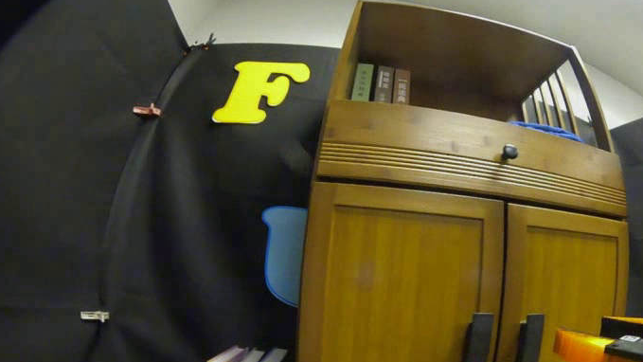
**how far away is point column 218, row 227 from the books at pixel column 382, row 84**
634 millimeters

**Need depth of the books at pixel column 382, row 84 from the camera.**
773 millimeters

**Does point column 456, row 321 or point column 213, row 319 sit farther from the camera?**
Point column 213, row 319

